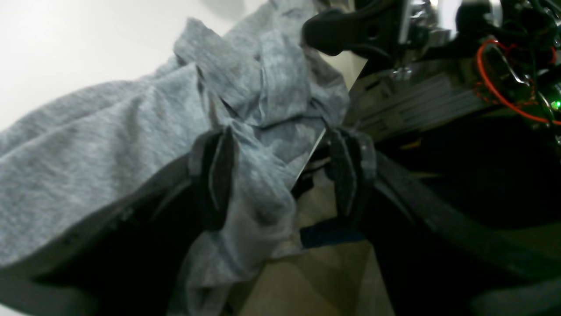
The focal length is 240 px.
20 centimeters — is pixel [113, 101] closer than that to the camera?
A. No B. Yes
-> B
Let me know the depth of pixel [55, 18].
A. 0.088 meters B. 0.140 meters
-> B
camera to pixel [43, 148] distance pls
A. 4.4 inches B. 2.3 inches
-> A
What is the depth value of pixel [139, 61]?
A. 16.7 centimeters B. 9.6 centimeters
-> A
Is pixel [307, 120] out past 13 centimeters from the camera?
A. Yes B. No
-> A
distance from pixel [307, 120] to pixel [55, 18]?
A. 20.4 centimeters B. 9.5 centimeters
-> A
